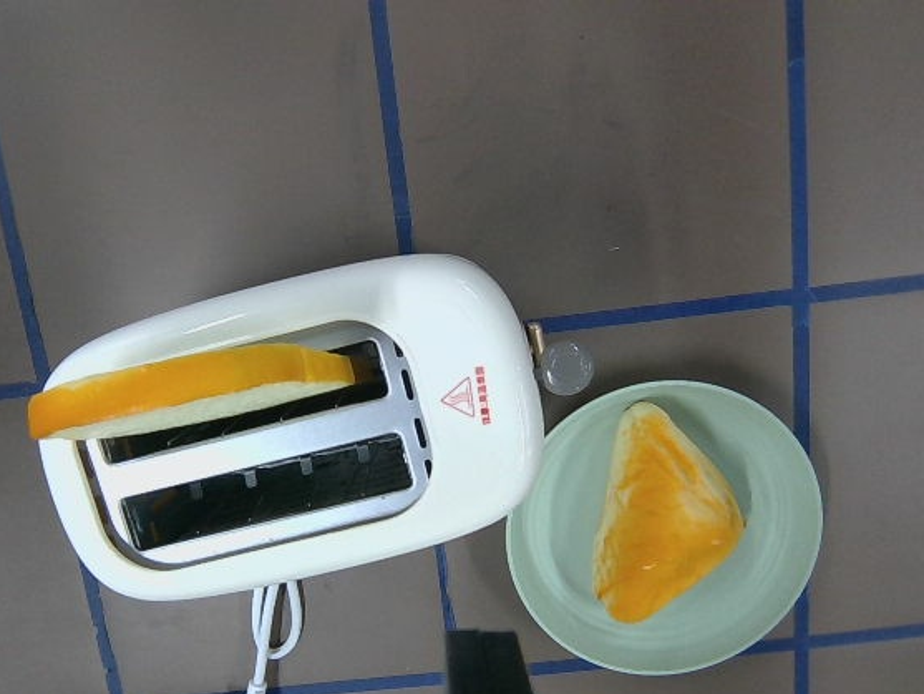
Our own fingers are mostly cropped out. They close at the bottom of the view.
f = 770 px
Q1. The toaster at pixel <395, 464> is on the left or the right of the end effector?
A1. left

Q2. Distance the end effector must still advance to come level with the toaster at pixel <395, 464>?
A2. 19.5 centimeters

